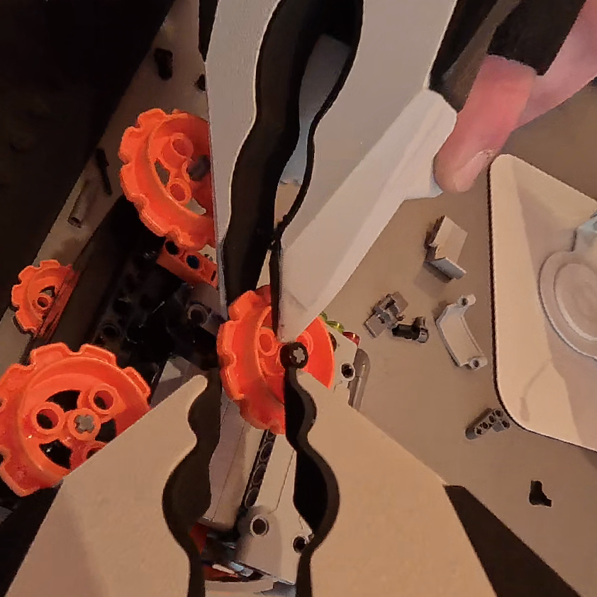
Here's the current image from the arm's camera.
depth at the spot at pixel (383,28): 13.4 cm
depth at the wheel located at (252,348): 14.3 cm
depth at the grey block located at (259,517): 16.3 cm
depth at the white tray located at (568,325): 43.7 cm
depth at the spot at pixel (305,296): 14.6 cm
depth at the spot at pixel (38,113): 28.1 cm
